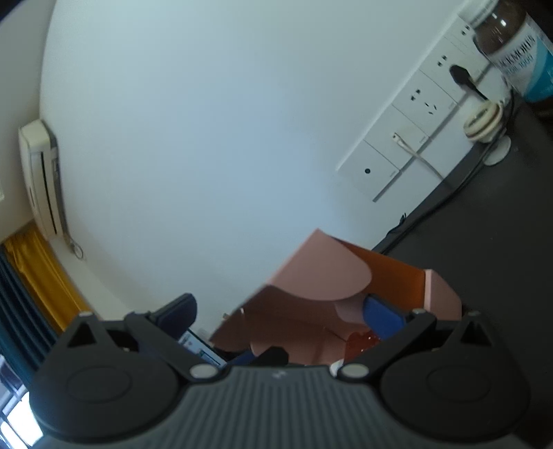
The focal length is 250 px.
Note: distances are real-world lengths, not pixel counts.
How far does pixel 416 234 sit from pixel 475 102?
0.263 metres

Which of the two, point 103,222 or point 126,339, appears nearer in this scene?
point 126,339

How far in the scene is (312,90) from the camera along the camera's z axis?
16.29 inches

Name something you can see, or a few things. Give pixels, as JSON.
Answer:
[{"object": "box", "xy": [311, 287]}]

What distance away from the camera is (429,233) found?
0.336 metres

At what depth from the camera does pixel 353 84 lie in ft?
1.244

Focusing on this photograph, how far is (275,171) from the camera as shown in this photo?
1.755 feet

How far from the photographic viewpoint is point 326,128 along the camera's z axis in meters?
0.443

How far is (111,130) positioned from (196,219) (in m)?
0.450

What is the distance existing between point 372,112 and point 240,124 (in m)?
0.272

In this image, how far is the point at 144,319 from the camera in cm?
8.0

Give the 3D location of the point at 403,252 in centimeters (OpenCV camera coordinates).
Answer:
(20.3, 2.8, 37.8)

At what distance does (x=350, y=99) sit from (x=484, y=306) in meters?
0.385

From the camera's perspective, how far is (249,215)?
62.4 centimetres

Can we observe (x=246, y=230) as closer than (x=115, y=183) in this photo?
Yes

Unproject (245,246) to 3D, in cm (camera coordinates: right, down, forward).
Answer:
(-8.8, 3.1, 68.6)

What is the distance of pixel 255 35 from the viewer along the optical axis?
0.388 metres

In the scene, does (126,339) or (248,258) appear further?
(248,258)
